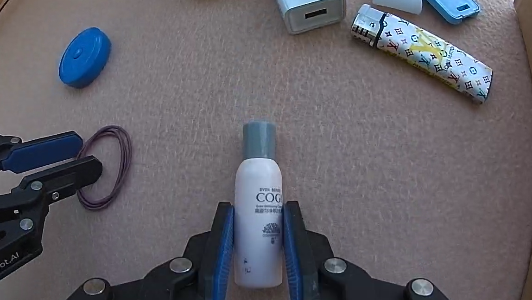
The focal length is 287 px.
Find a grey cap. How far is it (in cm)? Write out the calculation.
Pixel: (258, 141)
Edges: (258, 121), (258, 157)
Size in pixels = 157 - 121 = 36 px
True size ≈ 1.6 cm
Depth = focal length × true size / size in pixels = 287 × 1.6 / 36 = 12.8 cm
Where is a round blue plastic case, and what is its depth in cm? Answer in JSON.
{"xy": [85, 56], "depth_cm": 17.8}
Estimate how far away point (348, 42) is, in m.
0.143
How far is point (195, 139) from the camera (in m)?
0.150
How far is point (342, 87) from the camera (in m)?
0.137
